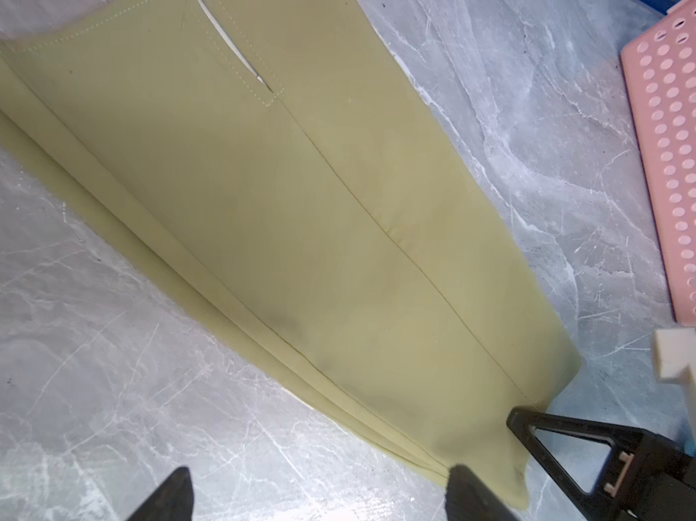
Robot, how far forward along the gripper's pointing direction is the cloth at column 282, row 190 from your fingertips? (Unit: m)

Approximately 0.171 meters.

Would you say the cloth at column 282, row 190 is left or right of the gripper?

I'd say left.

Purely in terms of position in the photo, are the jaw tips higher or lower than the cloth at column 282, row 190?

The jaw tips are lower in the photo.

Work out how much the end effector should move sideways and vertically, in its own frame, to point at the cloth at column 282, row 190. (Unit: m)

It's 0.028 meters to the left and 0.044 meters up in the gripper's frame.

